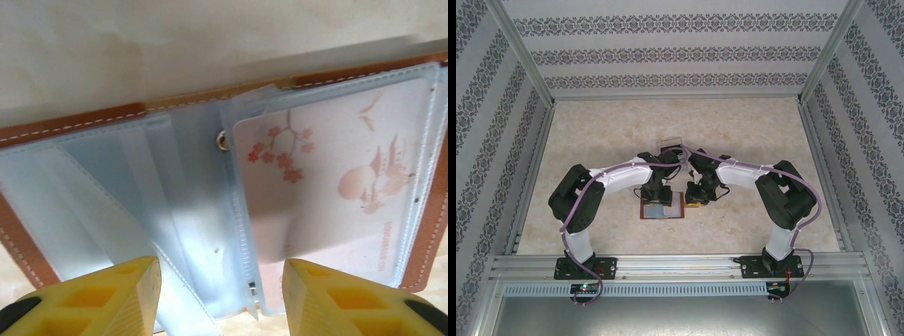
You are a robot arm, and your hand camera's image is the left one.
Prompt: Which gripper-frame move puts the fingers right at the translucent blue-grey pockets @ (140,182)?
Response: Move 2.6cm left, 3.0cm up and 0.7cm forward.

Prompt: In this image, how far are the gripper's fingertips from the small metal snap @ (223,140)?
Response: My estimate: 4.5cm.

